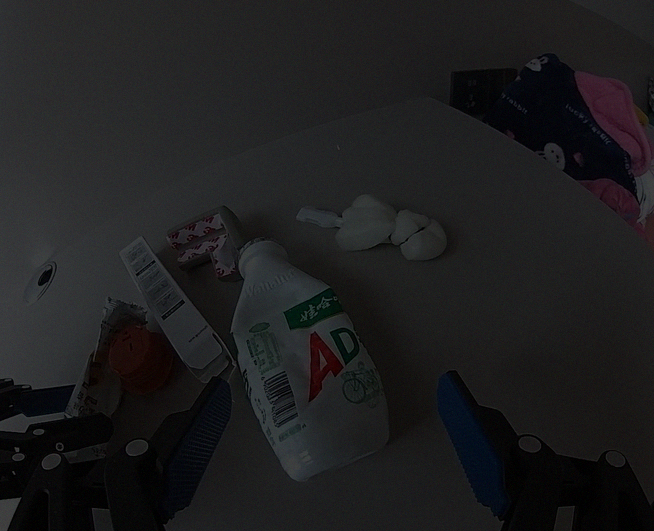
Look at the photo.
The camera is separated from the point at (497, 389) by 160 millimetres.
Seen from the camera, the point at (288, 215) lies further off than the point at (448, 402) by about 181 millimetres.
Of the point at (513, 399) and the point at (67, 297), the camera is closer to the point at (513, 399).
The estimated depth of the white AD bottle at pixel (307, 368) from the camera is 153 millimetres.
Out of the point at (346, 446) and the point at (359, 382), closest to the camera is the point at (346, 446).
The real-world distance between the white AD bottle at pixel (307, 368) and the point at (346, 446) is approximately 44 millimetres.
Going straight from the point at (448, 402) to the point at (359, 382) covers 52 millimetres.
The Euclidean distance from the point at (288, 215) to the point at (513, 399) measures 222 millimetres.
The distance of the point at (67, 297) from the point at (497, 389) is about 385 millimetres.
